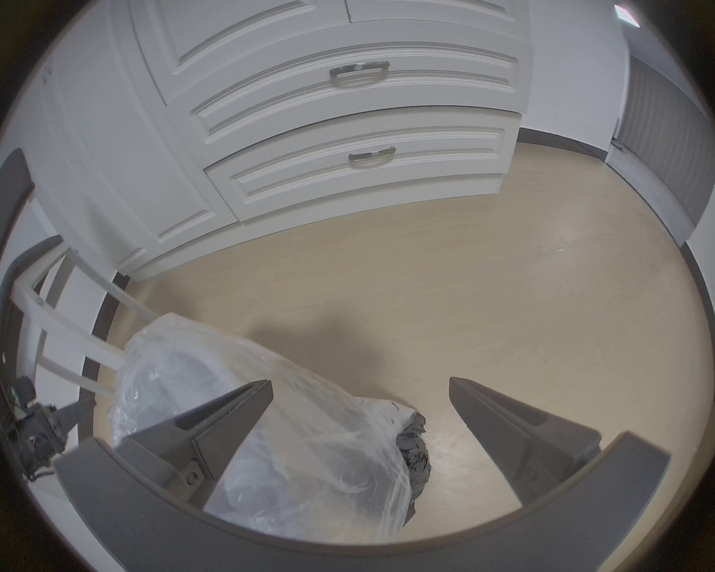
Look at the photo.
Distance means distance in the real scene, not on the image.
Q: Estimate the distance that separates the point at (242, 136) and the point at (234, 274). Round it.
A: Approximately 0.37 m.
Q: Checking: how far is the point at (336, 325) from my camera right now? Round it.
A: Approximately 0.37 m.
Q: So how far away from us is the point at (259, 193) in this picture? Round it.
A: Approximately 0.44 m.
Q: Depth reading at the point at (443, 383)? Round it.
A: Approximately 0.28 m.
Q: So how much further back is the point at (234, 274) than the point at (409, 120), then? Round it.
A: Approximately 0.18 m.
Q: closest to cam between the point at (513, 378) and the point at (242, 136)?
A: The point at (513, 378).
